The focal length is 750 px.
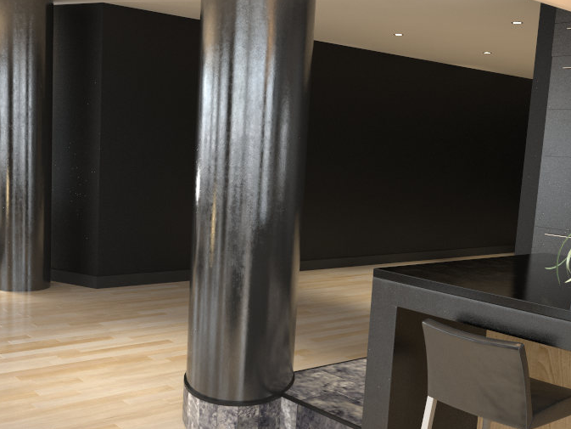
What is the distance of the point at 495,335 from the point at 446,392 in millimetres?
683

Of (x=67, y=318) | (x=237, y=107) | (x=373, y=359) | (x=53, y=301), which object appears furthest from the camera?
(x=53, y=301)

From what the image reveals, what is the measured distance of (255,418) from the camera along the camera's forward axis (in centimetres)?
372

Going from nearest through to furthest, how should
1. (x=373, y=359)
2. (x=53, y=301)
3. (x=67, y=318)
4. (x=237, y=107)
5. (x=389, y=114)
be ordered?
(x=373, y=359) → (x=237, y=107) → (x=67, y=318) → (x=53, y=301) → (x=389, y=114)

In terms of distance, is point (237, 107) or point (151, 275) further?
point (151, 275)

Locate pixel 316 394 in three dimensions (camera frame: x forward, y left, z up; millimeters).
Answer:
(3882, -160, -942)

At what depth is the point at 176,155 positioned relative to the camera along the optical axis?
25.6 ft

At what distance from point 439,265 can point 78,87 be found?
5284 millimetres

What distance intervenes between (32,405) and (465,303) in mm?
2668

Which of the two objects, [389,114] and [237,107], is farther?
[389,114]

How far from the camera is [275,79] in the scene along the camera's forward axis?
3587 mm

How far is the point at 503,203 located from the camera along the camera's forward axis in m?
11.8

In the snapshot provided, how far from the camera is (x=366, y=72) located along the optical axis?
9.52 m

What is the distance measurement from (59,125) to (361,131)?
385cm

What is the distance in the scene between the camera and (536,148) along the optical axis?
5727 mm

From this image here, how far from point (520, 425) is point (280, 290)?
1.68 m

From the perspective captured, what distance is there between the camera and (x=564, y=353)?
2832 millimetres

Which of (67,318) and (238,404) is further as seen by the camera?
(67,318)

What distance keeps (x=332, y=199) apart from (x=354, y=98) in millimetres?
1281

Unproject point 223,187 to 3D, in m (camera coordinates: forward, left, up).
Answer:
(3.61, 0.30, 0.13)

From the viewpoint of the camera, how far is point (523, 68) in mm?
10631

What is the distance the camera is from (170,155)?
7757mm

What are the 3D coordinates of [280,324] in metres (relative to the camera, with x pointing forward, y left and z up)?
(3.80, 0.03, -0.56)
